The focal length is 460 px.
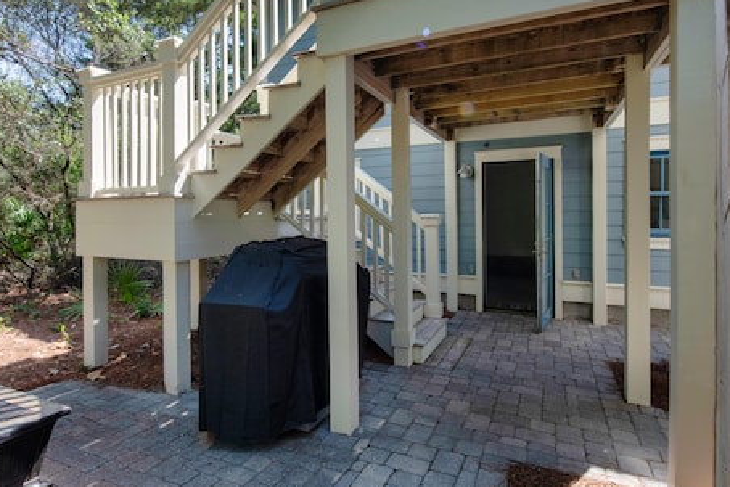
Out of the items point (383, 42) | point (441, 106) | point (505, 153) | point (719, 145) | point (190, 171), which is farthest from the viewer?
point (505, 153)

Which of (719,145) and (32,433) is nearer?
(719,145)

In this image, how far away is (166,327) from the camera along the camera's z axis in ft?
12.3

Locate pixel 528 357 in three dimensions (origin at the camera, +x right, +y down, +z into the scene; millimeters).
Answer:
(1607, 1125, 4740)

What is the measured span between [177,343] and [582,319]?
505 centimetres

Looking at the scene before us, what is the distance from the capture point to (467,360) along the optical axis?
4.64m

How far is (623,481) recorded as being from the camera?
2.67 meters

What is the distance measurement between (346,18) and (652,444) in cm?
333

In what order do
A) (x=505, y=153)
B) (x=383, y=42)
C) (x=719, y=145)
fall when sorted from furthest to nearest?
(x=505, y=153) > (x=383, y=42) > (x=719, y=145)

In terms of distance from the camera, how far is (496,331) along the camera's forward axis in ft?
18.6

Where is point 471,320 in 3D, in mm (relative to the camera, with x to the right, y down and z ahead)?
(1391, 1007, 6221)

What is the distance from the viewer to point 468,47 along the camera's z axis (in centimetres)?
333

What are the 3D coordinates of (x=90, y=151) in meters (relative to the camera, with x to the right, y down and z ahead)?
(-2.54, -0.85, 4.06)

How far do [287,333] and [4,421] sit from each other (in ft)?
4.98

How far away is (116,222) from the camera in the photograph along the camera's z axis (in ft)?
12.9

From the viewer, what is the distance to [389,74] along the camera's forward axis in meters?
3.79

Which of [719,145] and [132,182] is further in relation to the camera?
[132,182]

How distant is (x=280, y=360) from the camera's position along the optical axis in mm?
2879

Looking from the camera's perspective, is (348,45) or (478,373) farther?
(478,373)

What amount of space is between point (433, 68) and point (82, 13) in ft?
18.3

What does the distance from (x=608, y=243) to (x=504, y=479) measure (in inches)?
172

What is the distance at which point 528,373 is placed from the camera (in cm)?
430

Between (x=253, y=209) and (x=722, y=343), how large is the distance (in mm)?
3979
